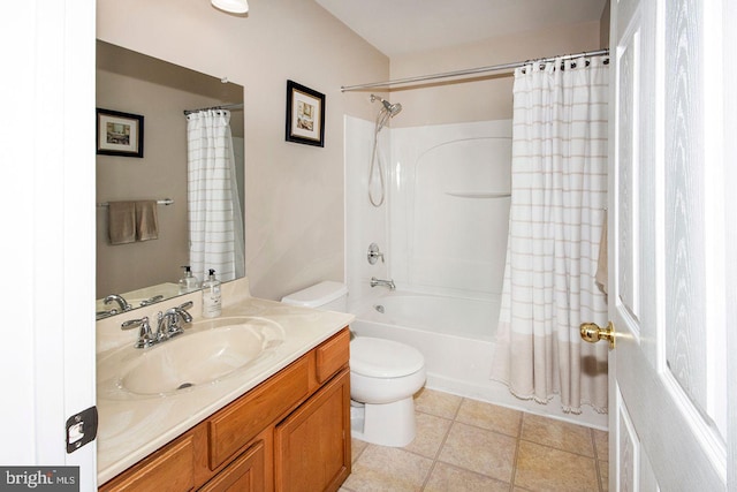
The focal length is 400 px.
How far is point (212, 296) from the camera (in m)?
1.678
